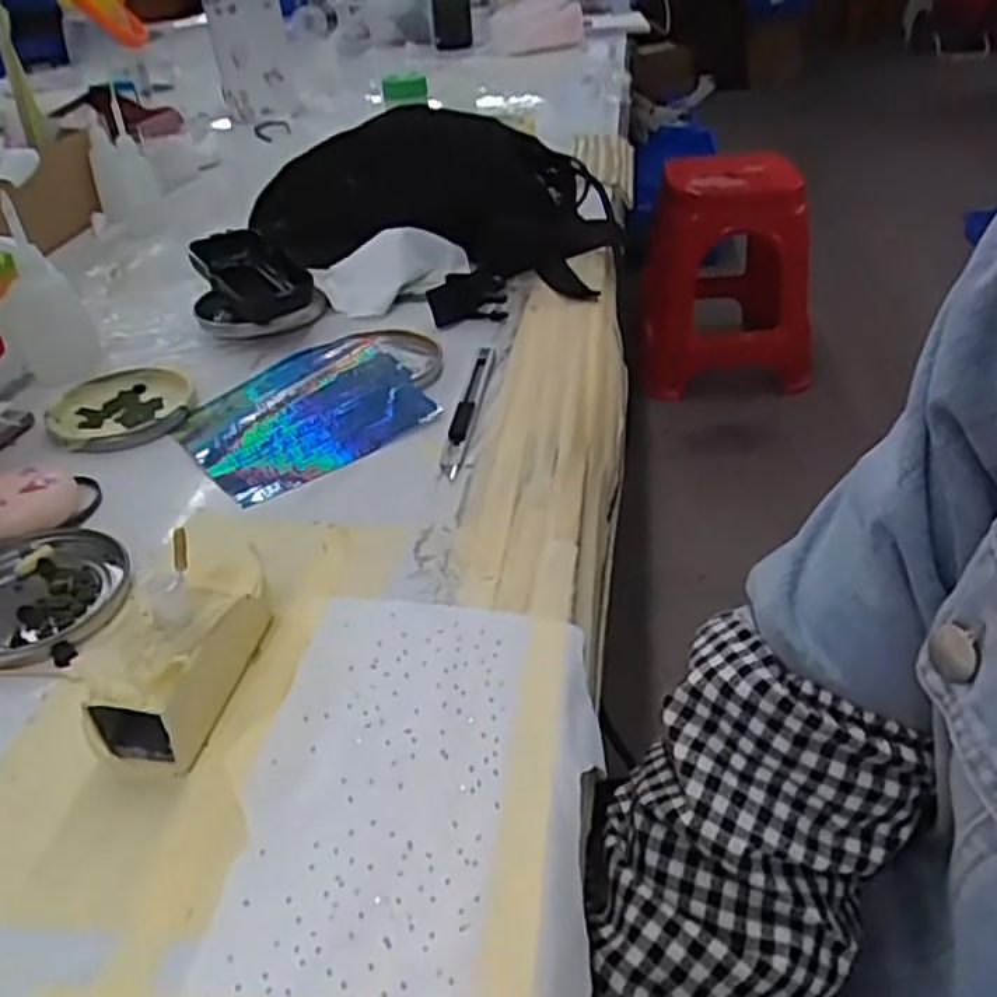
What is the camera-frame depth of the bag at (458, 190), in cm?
69.0
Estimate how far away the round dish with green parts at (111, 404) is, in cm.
49.5
